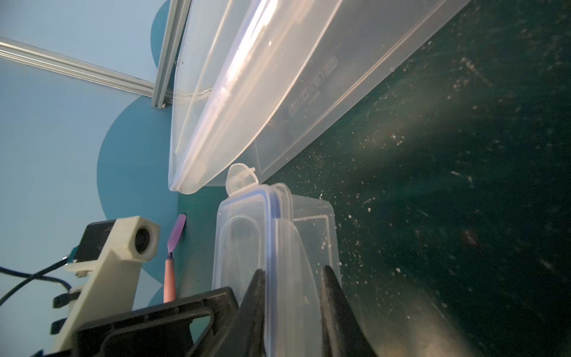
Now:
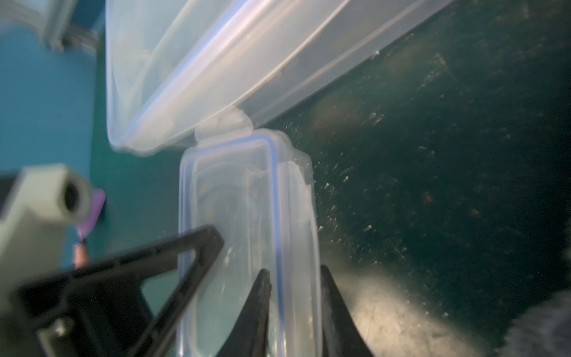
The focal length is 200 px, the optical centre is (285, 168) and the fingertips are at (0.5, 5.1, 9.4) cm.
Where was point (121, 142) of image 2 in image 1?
[173, 188]
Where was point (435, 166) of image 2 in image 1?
[475, 197]
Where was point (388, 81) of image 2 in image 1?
[407, 98]
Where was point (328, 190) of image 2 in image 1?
[351, 223]
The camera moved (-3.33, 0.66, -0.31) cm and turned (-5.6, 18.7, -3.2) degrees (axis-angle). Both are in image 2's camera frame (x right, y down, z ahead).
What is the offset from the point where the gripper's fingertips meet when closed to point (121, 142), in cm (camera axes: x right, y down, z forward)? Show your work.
Match in image 1: (173, 188)
Lens distortion: small
With the camera's turn undone = (173, 188) rotated by (5.6, -18.7, 3.2) degrees = (63, 161)
Shift in x = 63 - 121 = -58 px
Pixels from centre = 63 - 285 = -222 px
Depth = (focal length * move right - pixels from centre * move ahead) / shift = (200 * (-3.33) - (-222) * (-0.31)) / (-58) = (-666 - 68.82) / (-58) = -734.82 / (-58) = 12.7 cm
Right of the camera ≈ -10.4 cm
Down from the camera ≈ -1.5 cm
From the fingertips = (right, down, depth) - fingertips = (-10.4, -1.5, 12.7) - (0.5, 5.1, 9.4) = (-10.9, -6.6, 3.3) cm
Is that point where the fingertips would close? no
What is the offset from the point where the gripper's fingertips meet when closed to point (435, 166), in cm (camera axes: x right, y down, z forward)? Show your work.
Match in image 1: (475, 197)
Lens distortion: small
With the camera's turn undone = (475, 197) rotated by (5.6, -18.7, 3.2) degrees = (376, 180)
Shift in x = 376 - 435 = -59 px
Pixels from centre = 376 - 285 = 91 px
Depth = (focal length * move right - pixels from centre * move ahead) / shift = (200 * (-3.33) - 91 * (-0.31)) / (-59) = (-666 - (-28.21)) / (-59) = -637.79 / (-59) = 10.8 cm
Right of the camera = (x - centre x) * depth / focal length = (435 - 285) * 10.8 / 200 = 8.1 cm
Down from the camera = (y - centre y) * depth / focal length = (166 - 168) * 10.8 / 200 = -0.1 cm
From the fingertips = (right, down, depth) - fingertips = (8.1, -0.1, 10.8) - (0.5, 5.1, 9.4) = (7.6, -5.2, 1.4) cm
Is that point where the fingertips would close? no
